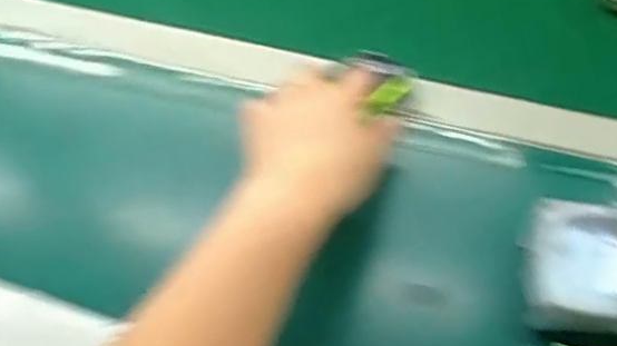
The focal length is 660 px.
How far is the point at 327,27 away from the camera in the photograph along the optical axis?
907 mm

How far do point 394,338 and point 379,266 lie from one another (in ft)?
0.171

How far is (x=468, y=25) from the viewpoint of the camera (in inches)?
29.37

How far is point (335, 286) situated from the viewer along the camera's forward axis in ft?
1.576

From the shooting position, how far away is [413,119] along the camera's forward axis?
0.481 meters

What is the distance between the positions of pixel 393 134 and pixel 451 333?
0.482 ft

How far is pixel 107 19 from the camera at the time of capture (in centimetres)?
61.8

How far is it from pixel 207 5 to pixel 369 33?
0.247 m

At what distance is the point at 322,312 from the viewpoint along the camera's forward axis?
483mm

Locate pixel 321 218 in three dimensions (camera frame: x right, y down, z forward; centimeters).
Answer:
(0.9, 2.6, 37.4)

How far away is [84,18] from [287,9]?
36.3cm

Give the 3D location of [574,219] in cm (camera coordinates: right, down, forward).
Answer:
(17.0, 3.0, 40.1)

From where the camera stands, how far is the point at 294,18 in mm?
932

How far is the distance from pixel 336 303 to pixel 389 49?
0.457 metres

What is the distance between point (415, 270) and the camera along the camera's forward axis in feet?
1.500

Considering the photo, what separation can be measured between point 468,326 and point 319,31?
1.872 ft

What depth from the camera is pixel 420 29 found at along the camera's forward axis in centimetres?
80.9

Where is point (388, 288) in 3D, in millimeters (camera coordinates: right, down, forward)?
(57, 82, 467)
